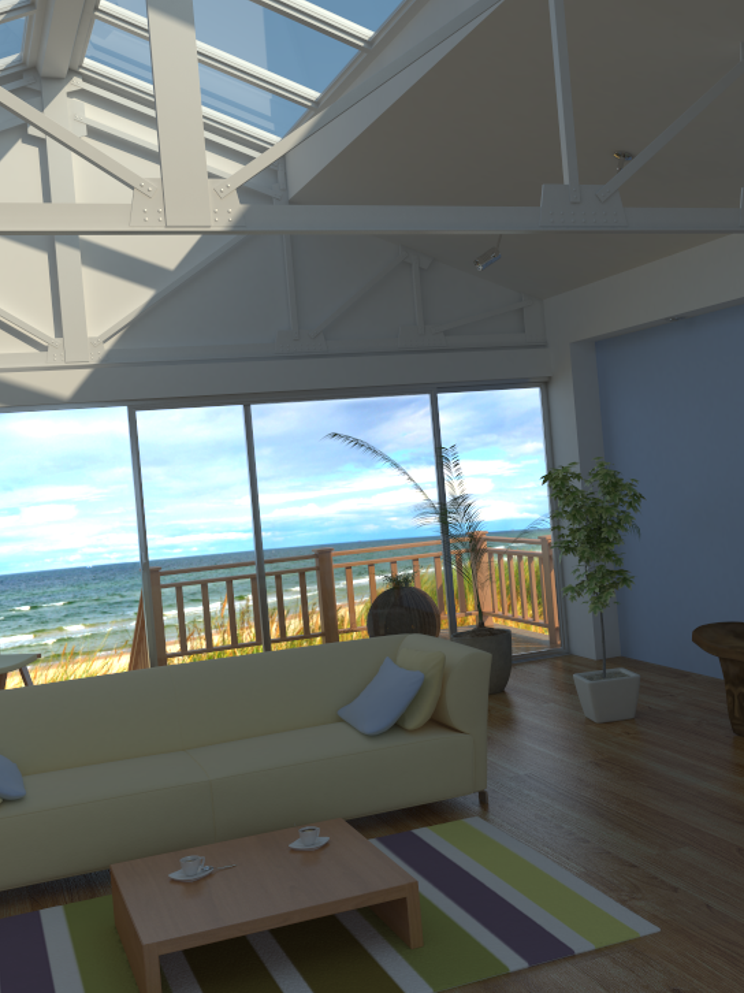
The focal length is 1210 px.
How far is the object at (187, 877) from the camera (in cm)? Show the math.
Edge pixels: (168, 876), (213, 867)
True size ≈ 14.7 cm
Size in pixels = √((213 − 168)² + (876 − 867)²) = 46 px
Depth = focal length × true size ÷ size in pixels = 1210 × 14.7 ÷ 46 = 386.7 cm
